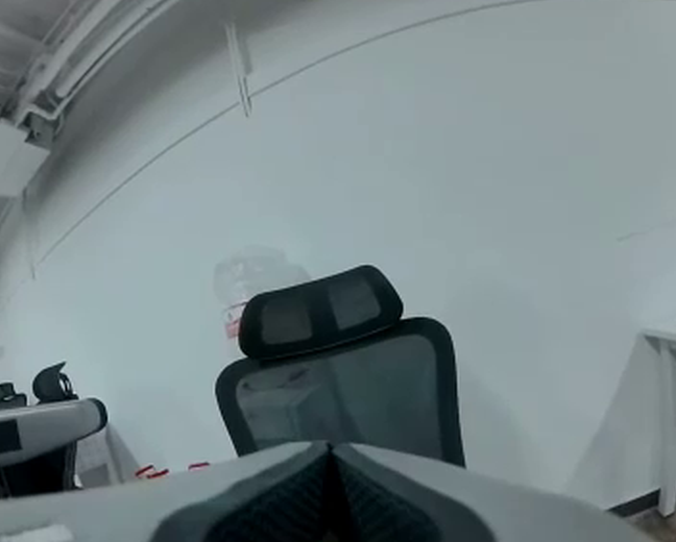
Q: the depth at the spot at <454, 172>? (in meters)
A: approx. 1.01 meters
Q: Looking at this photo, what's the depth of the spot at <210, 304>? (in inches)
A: approx. 50 inches
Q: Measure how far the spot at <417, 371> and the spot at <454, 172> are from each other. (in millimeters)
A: approx. 748 millimeters
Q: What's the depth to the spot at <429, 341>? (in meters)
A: approx. 0.63 meters
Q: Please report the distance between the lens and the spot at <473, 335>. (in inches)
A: approx. 37 inches
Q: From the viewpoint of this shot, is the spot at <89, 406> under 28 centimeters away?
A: yes
